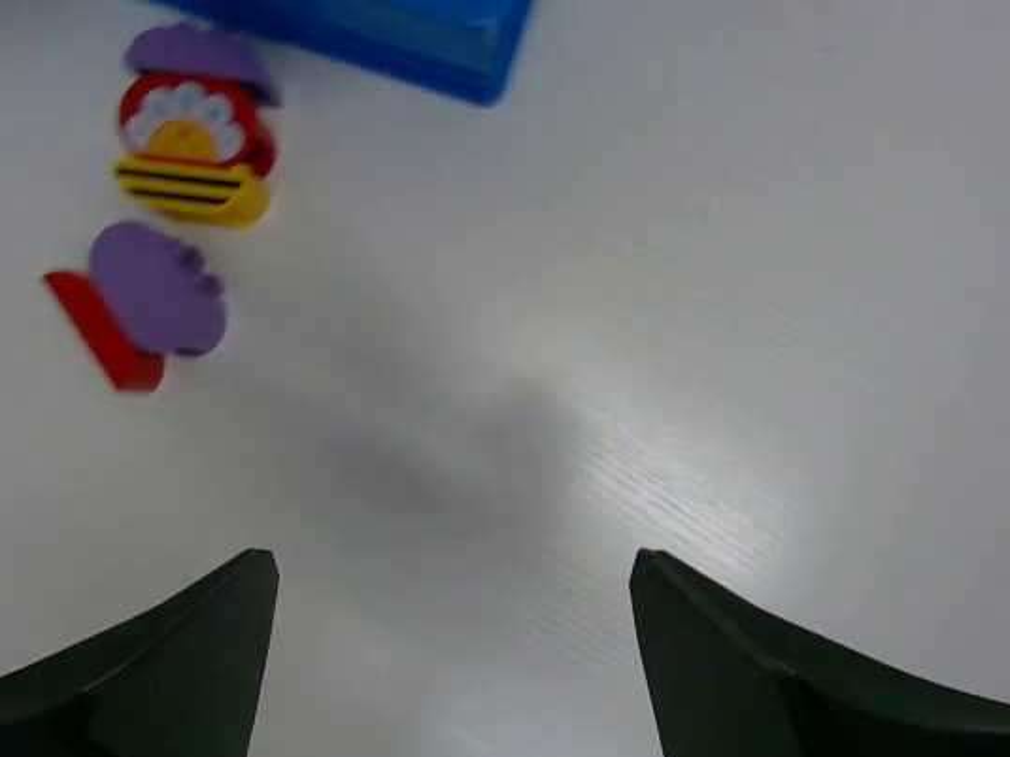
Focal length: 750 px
How long is the purple rounded plastic brick located at column 146, row 274 physically? Use inches.
about 2.6 inches
Planning a pinch grasp on the purple rounded plastic brick located at column 146, row 274: how wide is it? Use inches.
about 1.8 inches
